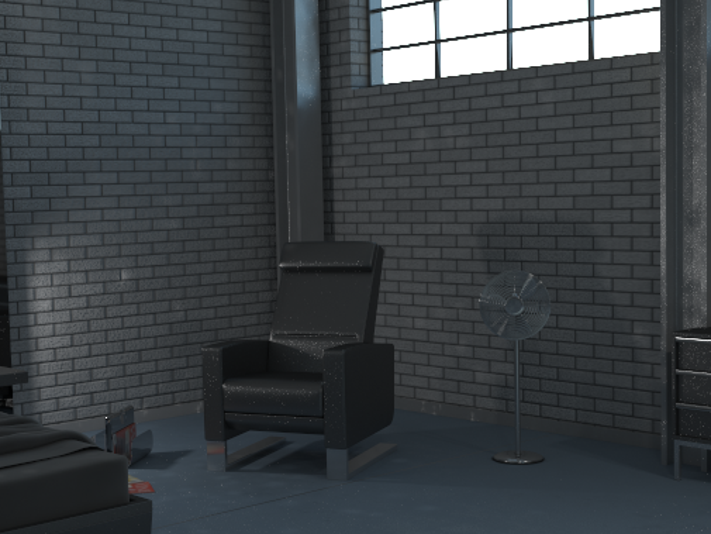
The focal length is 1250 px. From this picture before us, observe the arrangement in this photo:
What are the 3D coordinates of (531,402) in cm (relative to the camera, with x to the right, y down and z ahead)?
(98, 76, 708)

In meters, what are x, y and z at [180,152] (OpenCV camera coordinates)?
(-1.08, -0.70, 7.64)

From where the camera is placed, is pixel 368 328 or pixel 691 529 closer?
pixel 691 529

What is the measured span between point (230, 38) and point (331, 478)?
322 cm

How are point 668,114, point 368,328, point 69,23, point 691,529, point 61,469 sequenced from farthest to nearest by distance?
point 69,23 → point 368,328 → point 668,114 → point 691,529 → point 61,469

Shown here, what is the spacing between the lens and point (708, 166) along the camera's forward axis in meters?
5.93

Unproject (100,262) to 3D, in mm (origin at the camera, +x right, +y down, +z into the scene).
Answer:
(-1499, -25, 7253)

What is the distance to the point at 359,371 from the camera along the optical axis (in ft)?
19.8

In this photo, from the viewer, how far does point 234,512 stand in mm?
5333

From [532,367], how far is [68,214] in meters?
2.77

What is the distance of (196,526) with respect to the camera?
5109 mm

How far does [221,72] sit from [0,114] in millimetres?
1595

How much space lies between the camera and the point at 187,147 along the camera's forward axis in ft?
25.2

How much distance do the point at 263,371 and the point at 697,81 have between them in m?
2.56

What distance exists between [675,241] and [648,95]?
0.81 meters

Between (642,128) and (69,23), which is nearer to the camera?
(642,128)

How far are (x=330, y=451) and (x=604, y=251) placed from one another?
1.88 meters

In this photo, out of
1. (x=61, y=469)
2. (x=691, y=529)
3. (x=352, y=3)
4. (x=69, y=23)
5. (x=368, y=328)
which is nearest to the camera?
(x=61, y=469)

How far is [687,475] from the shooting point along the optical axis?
234 inches

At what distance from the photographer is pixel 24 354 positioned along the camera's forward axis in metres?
6.91

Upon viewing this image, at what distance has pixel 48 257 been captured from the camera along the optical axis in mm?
7004

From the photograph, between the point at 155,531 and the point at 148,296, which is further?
the point at 148,296

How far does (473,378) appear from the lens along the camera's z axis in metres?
7.37
